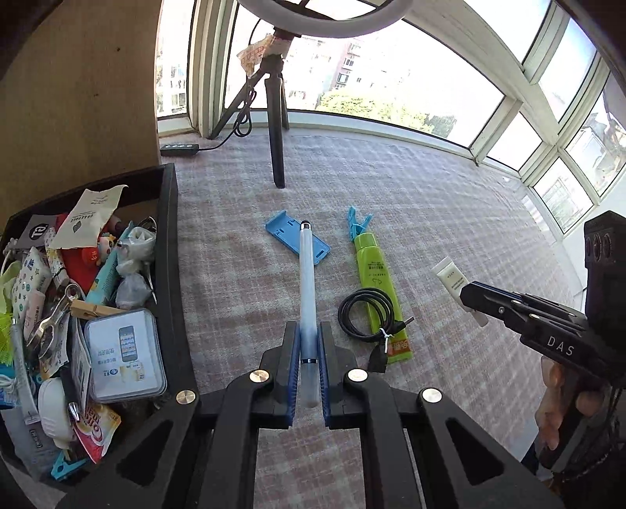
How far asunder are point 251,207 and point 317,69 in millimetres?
331

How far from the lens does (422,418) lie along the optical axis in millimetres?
58

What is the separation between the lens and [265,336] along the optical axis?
0.219 meters

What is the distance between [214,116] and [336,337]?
0.400m

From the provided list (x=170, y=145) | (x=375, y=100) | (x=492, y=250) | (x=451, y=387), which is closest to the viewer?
(x=451, y=387)

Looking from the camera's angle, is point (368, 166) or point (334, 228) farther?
point (368, 166)

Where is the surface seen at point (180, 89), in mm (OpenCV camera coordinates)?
(-229, -315, 296)

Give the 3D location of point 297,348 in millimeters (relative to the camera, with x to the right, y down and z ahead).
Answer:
(-5, 36, 100)

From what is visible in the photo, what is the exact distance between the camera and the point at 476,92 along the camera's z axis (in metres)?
0.456

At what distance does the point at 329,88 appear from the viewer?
1.329 ft

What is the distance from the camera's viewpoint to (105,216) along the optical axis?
171 mm

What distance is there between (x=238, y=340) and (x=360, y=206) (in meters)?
0.255

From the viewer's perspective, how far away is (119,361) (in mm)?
124

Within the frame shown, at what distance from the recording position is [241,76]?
31.8cm

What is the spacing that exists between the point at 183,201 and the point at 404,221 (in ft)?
1.077

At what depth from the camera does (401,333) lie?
24.8 cm

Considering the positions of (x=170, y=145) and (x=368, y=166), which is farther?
(x=368, y=166)

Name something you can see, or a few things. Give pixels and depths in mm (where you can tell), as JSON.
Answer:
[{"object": "blue phone stand", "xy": [318, 244]}, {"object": "black container", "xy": [172, 251]}, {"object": "coiled black cable", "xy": [366, 315]}, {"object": "clear box", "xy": [125, 352]}, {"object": "green tube", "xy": [378, 282], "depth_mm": 268}, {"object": "wooden peg", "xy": [94, 309]}]
